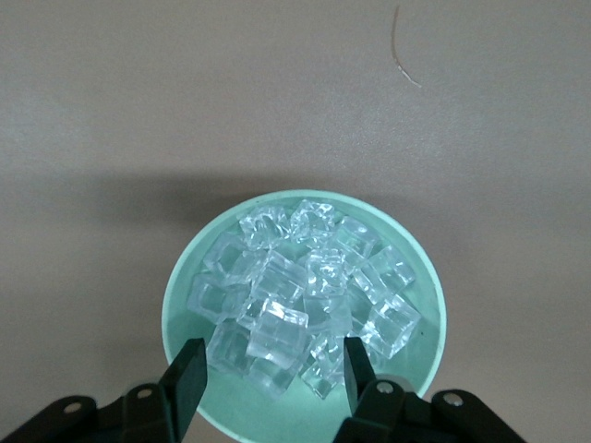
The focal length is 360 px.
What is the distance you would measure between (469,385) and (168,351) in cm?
19.0

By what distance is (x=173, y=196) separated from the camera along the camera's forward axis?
214 millimetres

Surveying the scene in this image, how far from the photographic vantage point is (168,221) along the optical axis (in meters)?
0.216

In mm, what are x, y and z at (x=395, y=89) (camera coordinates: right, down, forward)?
(56, -76, 202)

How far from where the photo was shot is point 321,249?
185 mm

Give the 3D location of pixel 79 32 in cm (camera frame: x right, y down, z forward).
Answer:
(-12.2, -10.7, 19.9)

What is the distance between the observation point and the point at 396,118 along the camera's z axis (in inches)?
8.07

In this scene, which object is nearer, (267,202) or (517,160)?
(267,202)

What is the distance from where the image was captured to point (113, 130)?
20.8 centimetres

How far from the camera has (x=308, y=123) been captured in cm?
20.6

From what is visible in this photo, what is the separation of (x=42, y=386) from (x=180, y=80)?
0.715 feet

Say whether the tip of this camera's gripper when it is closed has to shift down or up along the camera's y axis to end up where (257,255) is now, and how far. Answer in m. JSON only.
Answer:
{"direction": "up", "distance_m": 0.043}

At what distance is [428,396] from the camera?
0.233 metres

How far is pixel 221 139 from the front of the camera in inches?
8.18

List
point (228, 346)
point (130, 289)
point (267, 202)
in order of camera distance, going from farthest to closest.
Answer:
1. point (130, 289)
2. point (228, 346)
3. point (267, 202)

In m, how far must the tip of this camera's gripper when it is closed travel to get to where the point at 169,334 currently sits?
0.052

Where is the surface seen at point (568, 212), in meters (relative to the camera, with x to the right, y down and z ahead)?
(0.163, -0.006, 0.213)

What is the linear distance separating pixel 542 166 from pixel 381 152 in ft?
0.314

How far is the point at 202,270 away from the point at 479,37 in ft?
0.650

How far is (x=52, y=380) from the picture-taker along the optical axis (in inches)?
9.21

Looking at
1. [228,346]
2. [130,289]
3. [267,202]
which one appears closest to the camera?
[267,202]

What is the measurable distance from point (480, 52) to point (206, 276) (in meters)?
0.195

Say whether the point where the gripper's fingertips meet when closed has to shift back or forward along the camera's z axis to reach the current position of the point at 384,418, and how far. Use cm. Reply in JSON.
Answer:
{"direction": "back", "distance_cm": 6.9}

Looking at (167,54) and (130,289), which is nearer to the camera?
(167,54)

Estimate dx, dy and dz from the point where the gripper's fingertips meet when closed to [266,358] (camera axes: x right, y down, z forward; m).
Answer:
(-0.006, 0.014, 0.031)

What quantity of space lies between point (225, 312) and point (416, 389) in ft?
0.339
